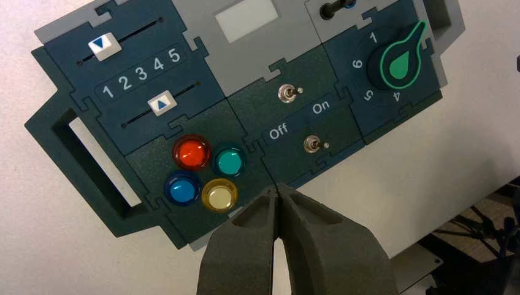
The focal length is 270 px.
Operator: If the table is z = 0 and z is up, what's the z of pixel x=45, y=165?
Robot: ~0.0 cm
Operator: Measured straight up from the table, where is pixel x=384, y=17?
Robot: ~8.3 cm
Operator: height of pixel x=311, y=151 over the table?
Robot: ~8.3 cm
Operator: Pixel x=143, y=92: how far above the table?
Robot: ~8.1 cm
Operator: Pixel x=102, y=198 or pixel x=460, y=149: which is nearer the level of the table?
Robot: Pixel x=460, y=149
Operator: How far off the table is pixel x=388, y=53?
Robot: ~10.3 cm
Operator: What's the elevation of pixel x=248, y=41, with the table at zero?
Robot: ~8.0 cm
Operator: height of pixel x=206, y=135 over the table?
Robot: ~8.1 cm
